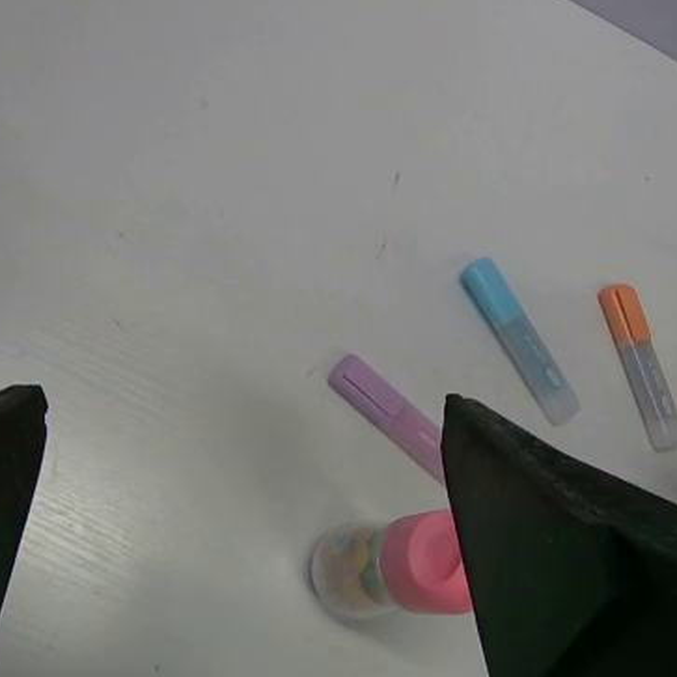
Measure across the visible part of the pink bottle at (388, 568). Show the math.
True size ≈ 3.6 cm
Edge pixels: (382, 524), (394, 609)
Apparent size = √((394 - 382)² + (609 - 524)²) = 86 px
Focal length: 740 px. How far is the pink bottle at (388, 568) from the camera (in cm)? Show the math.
Distance = focal length · true size / apparent size = 740 · 3.6 / 86 = 31.0 cm
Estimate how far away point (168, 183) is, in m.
0.46
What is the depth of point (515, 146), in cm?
55.1
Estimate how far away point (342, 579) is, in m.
0.36
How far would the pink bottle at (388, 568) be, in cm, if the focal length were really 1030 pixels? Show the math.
Distance = focal length · true size / apparent size = 1030 · 3.6 / 86 = 43.1 cm
